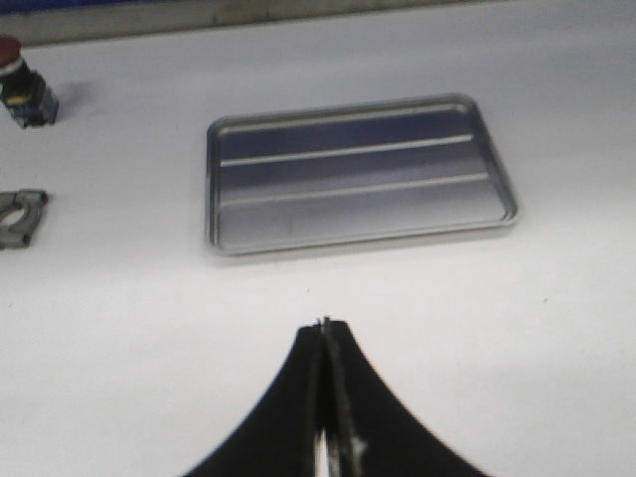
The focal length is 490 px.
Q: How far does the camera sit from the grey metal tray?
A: 39.9cm
